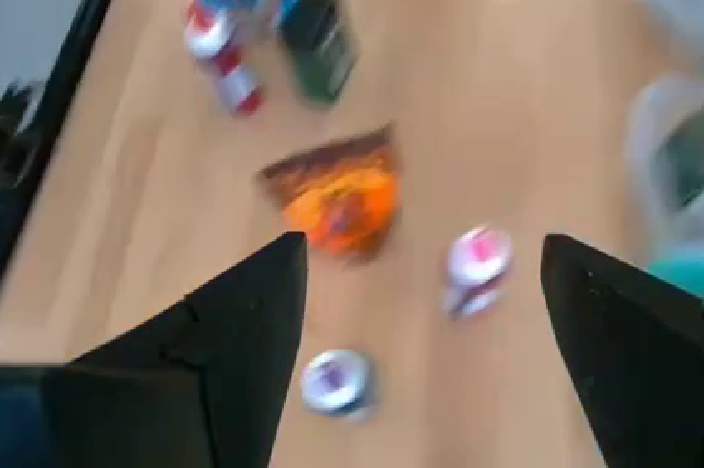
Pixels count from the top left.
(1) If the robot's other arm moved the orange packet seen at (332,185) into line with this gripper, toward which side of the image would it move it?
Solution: right
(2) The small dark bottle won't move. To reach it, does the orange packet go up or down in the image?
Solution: up
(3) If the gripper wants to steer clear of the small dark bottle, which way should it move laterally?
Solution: right
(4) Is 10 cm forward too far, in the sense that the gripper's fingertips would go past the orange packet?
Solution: no
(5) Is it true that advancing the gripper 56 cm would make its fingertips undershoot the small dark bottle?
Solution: no
